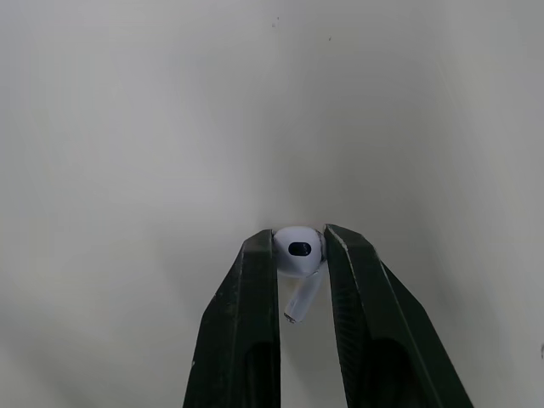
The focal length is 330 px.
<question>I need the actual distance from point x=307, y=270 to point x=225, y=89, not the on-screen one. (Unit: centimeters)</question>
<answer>Approx. 6.1 cm.</answer>
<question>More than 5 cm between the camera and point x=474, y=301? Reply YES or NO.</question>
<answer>YES.</answer>
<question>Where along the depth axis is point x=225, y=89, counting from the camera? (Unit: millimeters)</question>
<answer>Approx. 103 mm.</answer>
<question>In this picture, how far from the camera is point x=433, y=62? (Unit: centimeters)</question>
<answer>Approx. 10.2 cm.</answer>
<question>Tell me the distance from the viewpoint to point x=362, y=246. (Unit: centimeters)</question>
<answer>Approx. 8.0 cm.</answer>
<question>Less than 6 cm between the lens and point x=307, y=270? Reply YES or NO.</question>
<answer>NO.</answer>
